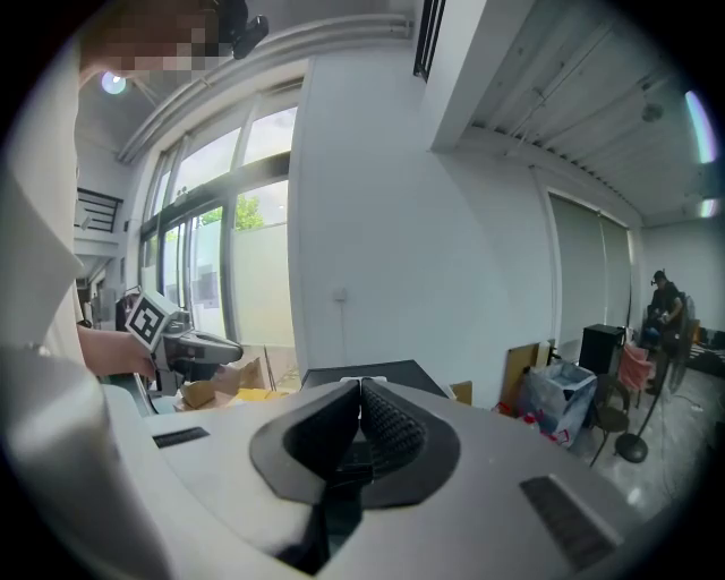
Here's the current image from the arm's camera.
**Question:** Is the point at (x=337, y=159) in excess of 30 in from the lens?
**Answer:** yes

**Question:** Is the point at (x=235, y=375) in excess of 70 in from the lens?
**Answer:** no

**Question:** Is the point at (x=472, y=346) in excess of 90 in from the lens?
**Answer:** no

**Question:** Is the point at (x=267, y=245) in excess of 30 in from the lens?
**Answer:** yes

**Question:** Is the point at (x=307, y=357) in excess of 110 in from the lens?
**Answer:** no

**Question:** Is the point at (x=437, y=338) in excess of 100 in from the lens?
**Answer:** no

